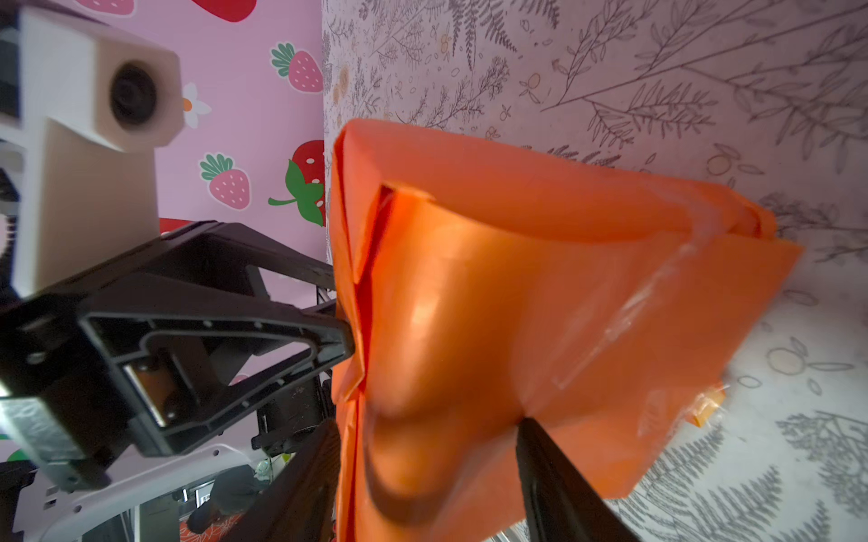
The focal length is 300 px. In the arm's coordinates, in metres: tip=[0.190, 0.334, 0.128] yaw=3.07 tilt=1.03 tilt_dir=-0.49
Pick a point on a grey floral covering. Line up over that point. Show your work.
Grey floral covering: pixel (715, 91)
Spot straight below the gripper: (621, 356)
Offset right in the image ≈ 0.029 m
Offset up in the image ≈ 0.113 m
Image right, in the arm's axes = (cos(yaw), sin(yaw)) = (cos(3.07), sin(3.07)) = (-0.997, 0.072)
Image up, in the arm's axes = (-sin(yaw), cos(yaw)) = (-0.072, -0.997)
Move = offset right × image right + offset up × image up = 0.029 × (-0.997, 0.072) + 0.113 × (-0.072, -0.997) = (-0.037, -0.111) m
Target = tip + move = (0.190, 0.334) + (-0.037, -0.111) = (0.153, 0.223) m
Length of the move = √((-0.037)² + (-0.111)²) = 0.117 m
Lined up before moving (within 0.02 m)? 0.117 ≥ 0.02, so no
